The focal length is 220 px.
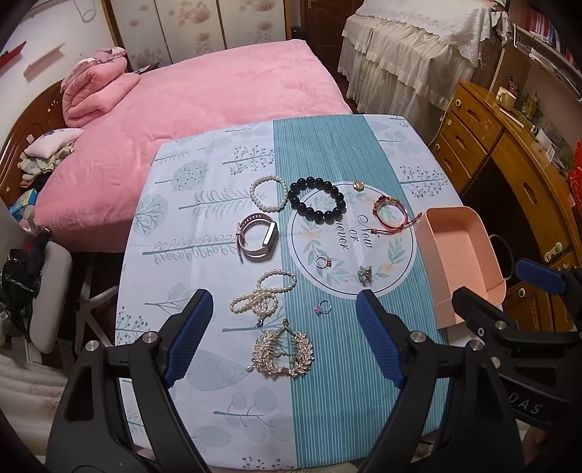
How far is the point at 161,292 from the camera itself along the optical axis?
11.64 inches

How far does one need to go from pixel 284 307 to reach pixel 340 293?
77 millimetres

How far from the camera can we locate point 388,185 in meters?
0.38

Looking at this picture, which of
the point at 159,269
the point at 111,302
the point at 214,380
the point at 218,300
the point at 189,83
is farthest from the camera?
the point at 189,83

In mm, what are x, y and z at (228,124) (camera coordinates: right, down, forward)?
(-204, -374, 725)

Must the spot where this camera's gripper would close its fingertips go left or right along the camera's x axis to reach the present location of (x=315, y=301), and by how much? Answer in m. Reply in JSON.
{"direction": "right", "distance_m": 0.040}

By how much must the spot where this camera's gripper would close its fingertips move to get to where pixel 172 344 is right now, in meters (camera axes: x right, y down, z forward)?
(-0.043, 0.010, -0.060)

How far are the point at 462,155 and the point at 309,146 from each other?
859 millimetres

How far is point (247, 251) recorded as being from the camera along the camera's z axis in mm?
313

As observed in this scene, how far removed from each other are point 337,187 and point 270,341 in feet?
0.84

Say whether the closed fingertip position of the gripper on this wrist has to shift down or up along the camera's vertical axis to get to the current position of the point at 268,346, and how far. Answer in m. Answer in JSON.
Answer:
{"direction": "down", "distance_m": 0.108}

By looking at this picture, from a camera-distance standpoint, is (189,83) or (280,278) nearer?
(280,278)

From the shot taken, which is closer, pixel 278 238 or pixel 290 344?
pixel 290 344

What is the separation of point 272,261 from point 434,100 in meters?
1.18

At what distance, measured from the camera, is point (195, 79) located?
1068 mm

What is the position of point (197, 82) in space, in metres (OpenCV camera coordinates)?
(-0.511, -0.846, 1.026)

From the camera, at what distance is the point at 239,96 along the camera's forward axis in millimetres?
839

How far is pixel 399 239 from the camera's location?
1.043 ft

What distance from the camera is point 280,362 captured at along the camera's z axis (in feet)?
0.79

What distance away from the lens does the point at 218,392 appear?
221mm

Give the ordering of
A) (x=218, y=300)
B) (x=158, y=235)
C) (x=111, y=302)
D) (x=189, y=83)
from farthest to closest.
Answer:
(x=189, y=83) → (x=111, y=302) → (x=158, y=235) → (x=218, y=300)

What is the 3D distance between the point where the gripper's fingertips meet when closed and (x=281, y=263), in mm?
182

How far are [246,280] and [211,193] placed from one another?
0.18 meters

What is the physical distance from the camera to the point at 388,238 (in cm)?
32.0

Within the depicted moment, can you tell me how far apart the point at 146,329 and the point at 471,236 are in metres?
0.56

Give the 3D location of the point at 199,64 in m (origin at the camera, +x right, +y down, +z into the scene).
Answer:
(-0.658, -1.258, 1.279)
